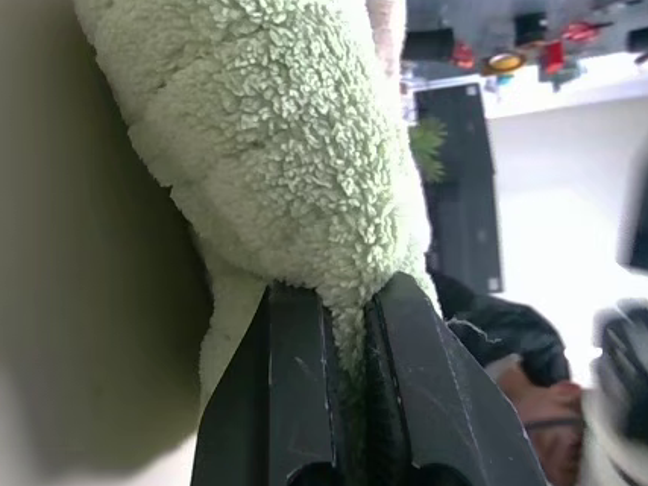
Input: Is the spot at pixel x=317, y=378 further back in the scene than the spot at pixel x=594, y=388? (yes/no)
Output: no
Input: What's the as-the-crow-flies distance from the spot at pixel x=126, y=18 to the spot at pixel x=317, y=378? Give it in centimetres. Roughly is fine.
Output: about 5 centimeters
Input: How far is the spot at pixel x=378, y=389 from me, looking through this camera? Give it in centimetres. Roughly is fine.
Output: about 7 centimeters
